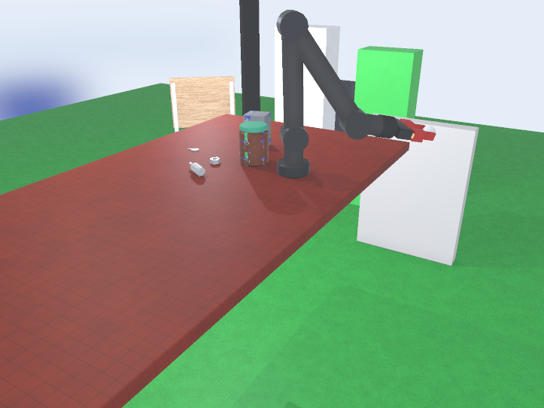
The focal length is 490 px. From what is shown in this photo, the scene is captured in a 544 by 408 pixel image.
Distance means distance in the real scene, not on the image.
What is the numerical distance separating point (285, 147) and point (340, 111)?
0.570ft

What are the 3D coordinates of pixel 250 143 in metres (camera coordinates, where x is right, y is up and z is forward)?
(-0.062, 0.173, 1.394)

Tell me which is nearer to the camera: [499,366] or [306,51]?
[306,51]

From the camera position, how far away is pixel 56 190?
1.27 m

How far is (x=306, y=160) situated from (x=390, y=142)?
0.41 metres

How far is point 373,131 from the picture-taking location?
1.28m

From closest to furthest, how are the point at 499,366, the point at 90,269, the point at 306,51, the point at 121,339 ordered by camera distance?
the point at 121,339, the point at 90,269, the point at 306,51, the point at 499,366

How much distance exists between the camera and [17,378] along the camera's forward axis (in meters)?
0.67

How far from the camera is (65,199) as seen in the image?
3.984 feet

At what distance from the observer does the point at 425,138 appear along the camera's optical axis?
52.83 inches

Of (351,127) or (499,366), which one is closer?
(351,127)

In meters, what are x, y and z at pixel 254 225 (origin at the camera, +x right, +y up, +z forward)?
(-0.038, -0.048, 1.085)

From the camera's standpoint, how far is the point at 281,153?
1537 mm

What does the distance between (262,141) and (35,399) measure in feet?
3.04

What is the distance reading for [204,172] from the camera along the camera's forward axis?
1.36 metres

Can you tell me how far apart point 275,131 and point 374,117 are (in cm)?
55.6

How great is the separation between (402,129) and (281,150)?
1.385ft

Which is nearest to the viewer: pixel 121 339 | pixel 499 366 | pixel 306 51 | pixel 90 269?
pixel 121 339

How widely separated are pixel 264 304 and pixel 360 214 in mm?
856

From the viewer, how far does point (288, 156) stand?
52.76 inches

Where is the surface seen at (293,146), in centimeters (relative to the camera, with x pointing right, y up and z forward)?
(5.9, 15.5, 131.1)

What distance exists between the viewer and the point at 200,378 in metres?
1.91

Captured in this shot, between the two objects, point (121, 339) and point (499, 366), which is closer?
point (121, 339)
